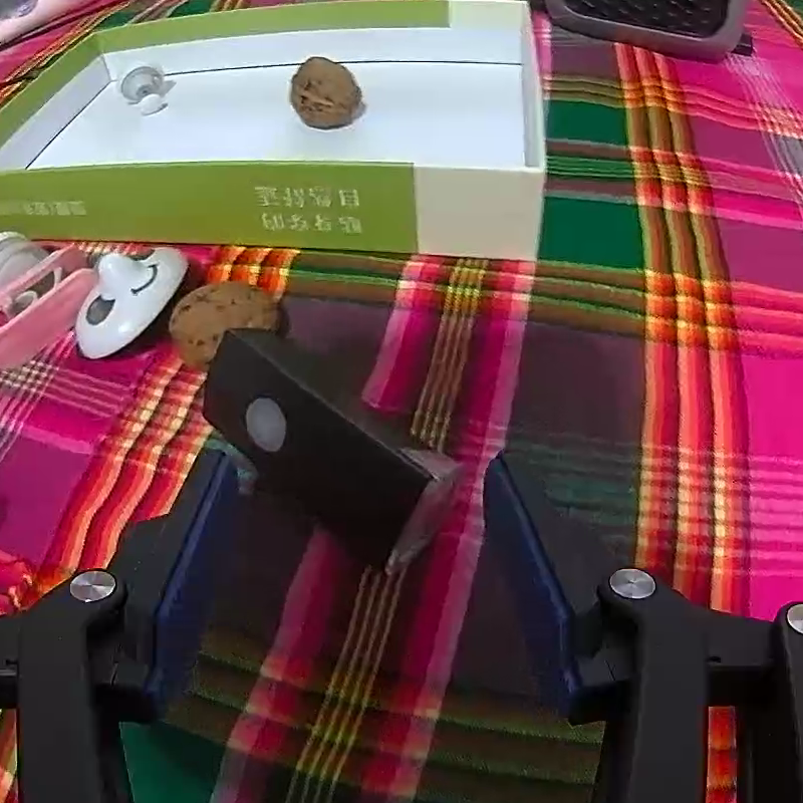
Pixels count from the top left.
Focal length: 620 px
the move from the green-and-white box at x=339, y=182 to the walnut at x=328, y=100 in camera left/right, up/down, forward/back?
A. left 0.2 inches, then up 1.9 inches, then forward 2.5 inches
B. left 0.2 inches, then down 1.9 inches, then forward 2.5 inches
A

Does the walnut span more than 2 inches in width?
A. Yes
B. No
B

